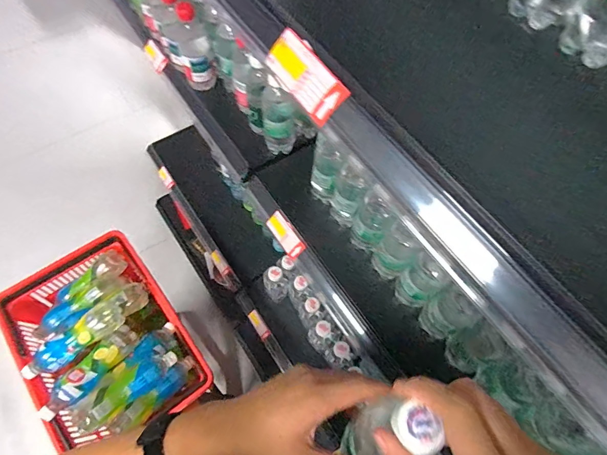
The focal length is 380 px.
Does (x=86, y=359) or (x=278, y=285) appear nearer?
(x=86, y=359)

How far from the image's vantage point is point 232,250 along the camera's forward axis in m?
1.344

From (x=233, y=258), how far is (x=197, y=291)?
34.2 centimetres

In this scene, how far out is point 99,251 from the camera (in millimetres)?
974

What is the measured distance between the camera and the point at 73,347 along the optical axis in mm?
811

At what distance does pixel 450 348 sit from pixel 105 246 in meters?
0.847

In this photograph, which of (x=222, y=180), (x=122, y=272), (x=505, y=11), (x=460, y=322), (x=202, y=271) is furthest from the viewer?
(x=202, y=271)

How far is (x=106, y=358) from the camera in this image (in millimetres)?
830

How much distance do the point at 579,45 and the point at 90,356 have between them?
37.98 inches

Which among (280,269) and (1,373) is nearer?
(280,269)

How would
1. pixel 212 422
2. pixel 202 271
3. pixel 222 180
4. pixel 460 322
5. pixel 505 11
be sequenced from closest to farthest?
pixel 212 422
pixel 505 11
pixel 460 322
pixel 222 180
pixel 202 271

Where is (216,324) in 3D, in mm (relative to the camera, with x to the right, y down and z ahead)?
(-351, 394, 1535)

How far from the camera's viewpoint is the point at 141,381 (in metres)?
0.810

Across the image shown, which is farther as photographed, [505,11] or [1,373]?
[1,373]

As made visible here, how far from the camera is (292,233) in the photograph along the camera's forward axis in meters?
0.697

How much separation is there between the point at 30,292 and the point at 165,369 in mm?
388

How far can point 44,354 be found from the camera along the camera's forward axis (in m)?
0.812

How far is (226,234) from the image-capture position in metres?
1.365

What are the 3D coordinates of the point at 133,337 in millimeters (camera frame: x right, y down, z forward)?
(-385, 250, 861)

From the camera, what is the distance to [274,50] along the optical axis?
1.153 ft

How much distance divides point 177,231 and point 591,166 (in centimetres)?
149.4

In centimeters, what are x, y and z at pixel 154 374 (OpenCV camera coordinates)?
(-32.9, 32.6, 84.1)

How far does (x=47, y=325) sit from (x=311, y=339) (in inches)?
25.42
